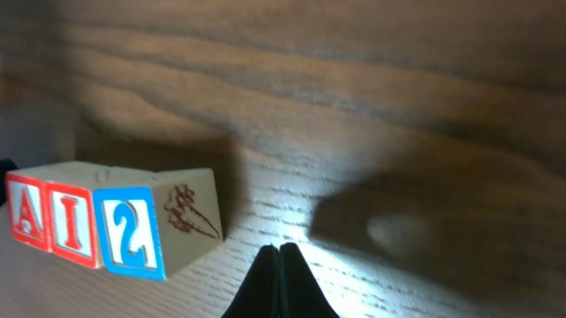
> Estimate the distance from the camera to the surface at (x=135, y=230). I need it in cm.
Estimated at 10.1 centimeters.
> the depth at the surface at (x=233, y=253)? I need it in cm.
Looks like 12.4 centimeters.
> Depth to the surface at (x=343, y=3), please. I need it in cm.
9.3 centimeters, roughly.
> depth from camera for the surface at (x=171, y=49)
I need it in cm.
Around 12.4 centimeters.
